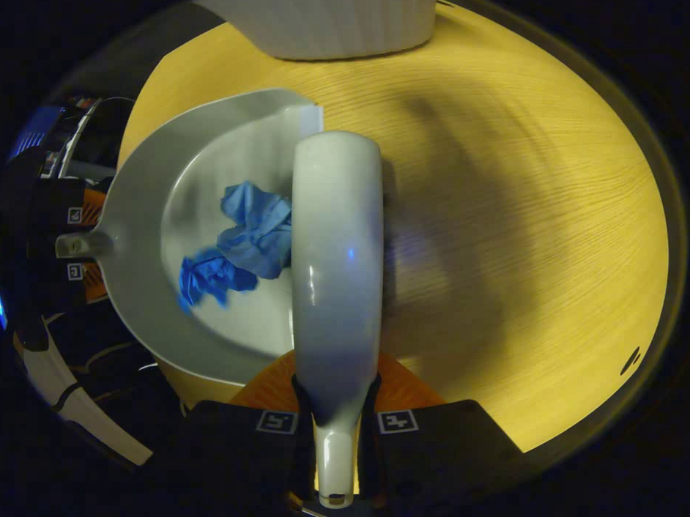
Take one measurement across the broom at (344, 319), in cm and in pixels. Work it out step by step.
Physical size ≈ 3.9 cm
Opposite edges: (293, 319), (381, 320)
Size in the image = √((381 − 293)² + (320 − 319)²) = 88 px
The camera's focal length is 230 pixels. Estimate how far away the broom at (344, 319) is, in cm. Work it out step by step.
Depth = focal length × physical size / size in the image = 230 × 3.9 / 88 = 10.2 cm
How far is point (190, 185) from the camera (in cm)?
16.7
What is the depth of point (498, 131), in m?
0.110
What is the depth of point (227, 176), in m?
0.156
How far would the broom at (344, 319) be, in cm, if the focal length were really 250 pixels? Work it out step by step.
Depth = focal length × physical size / size in the image = 250 × 3.9 / 88 = 11.1 cm
